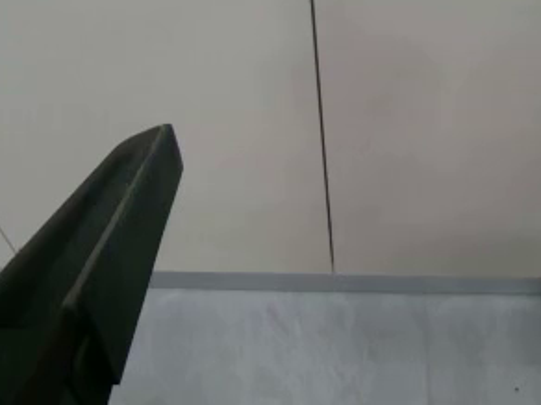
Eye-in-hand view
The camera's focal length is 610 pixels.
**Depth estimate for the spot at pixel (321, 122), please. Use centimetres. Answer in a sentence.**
The spot at pixel (321, 122) sits 58.4 cm from the camera.

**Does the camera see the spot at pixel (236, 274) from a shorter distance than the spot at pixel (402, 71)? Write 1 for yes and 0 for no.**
0

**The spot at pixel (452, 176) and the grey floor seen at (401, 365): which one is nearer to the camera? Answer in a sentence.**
Between the spot at pixel (452, 176) and the grey floor seen at (401, 365), the lens is nearest to the spot at pixel (452, 176).

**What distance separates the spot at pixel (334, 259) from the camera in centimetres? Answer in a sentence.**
The distance between the lens and the spot at pixel (334, 259) is 73.8 cm.

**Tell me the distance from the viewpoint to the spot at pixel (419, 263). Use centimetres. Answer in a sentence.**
Measured from the camera, the spot at pixel (419, 263) is 72.2 cm away.

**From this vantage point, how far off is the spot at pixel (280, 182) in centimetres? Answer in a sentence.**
Looking through the camera, the spot at pixel (280, 182) is about 65.1 cm away.

